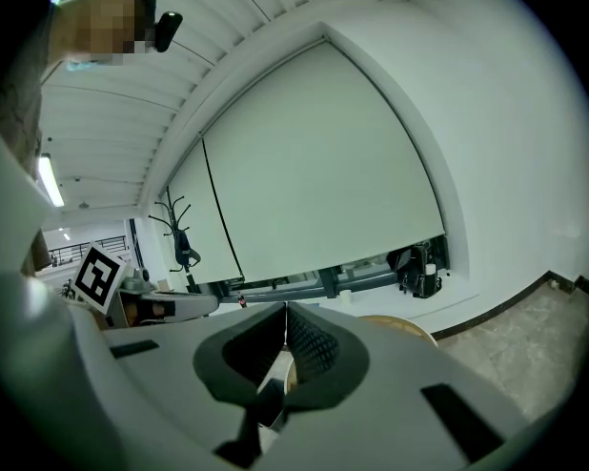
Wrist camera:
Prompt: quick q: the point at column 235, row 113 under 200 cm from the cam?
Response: Yes.

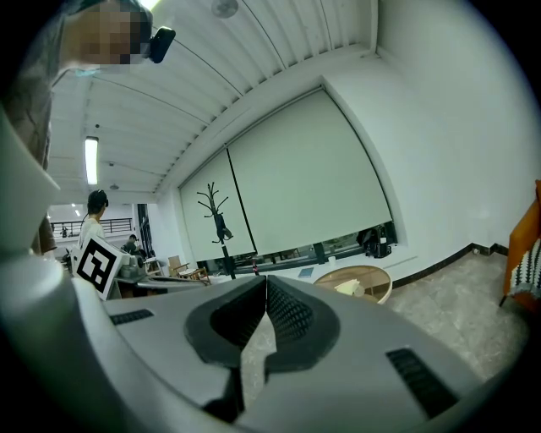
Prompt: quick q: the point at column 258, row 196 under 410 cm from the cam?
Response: Yes.

